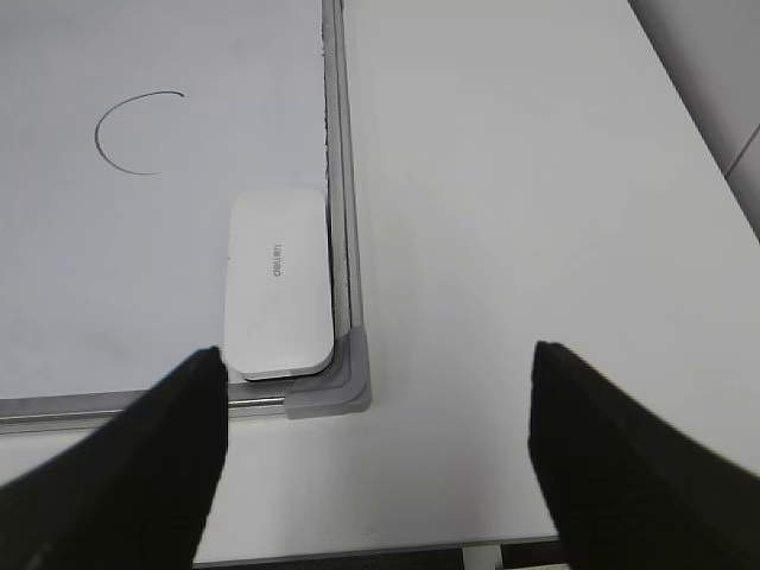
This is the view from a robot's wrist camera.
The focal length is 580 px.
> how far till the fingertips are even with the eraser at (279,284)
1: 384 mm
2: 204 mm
2
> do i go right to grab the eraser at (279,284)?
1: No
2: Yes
1
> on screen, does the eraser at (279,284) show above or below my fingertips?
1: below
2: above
2
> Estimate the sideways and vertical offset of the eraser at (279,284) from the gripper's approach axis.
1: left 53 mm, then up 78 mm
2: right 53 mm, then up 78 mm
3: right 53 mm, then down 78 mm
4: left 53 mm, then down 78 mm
4
